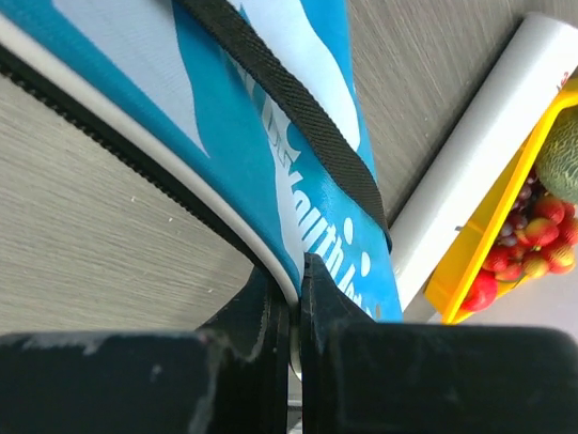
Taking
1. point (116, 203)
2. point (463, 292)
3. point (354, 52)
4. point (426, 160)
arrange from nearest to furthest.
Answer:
point (116, 203)
point (354, 52)
point (426, 160)
point (463, 292)

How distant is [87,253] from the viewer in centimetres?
28.2

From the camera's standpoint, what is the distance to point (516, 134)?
0.39 m

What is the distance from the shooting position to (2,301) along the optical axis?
0.27 m

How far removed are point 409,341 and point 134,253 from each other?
0.971 feet

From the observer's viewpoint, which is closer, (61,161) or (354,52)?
(61,161)

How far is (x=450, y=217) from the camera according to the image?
42.1 cm

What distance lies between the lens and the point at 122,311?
330 millimetres

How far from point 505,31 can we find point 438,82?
8.9cm

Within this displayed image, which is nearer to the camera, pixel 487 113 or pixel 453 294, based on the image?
pixel 487 113

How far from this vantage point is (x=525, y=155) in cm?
44.2

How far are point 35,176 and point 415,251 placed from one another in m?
0.35

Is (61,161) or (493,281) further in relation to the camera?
(493,281)

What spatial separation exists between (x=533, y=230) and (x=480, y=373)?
1.898 ft

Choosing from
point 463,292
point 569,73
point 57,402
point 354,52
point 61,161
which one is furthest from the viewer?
point 463,292

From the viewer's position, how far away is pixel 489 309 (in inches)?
29.18

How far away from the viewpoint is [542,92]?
0.37m

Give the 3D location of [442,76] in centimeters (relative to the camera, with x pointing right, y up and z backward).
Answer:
(14.1, 12.9, -37.7)

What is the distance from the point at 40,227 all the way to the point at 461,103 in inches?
15.06

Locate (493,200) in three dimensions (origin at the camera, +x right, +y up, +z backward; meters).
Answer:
(0.247, 0.020, -0.497)

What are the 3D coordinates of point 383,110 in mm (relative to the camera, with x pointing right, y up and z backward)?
(82, 92, -360)

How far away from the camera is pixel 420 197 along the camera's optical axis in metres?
0.44

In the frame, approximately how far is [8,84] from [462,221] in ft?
1.29
